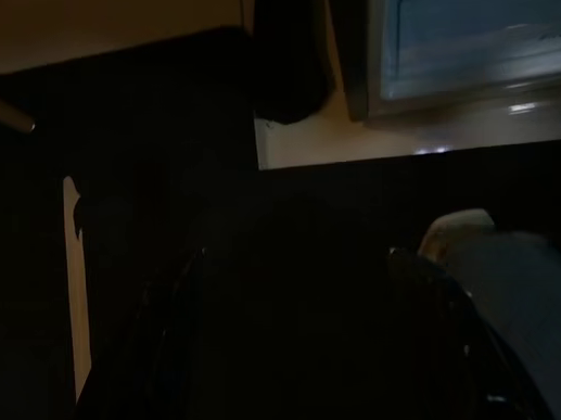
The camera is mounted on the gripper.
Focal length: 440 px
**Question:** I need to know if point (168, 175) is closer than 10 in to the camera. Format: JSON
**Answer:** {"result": false}

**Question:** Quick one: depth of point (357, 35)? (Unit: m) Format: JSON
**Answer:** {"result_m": 0.310}

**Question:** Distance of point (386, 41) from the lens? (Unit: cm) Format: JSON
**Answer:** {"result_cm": 34.7}

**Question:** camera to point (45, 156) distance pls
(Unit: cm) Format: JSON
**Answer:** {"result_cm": 66.8}

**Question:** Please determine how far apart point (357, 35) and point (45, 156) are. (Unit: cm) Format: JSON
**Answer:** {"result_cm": 54.8}

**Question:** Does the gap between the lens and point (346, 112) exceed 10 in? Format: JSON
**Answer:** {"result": true}

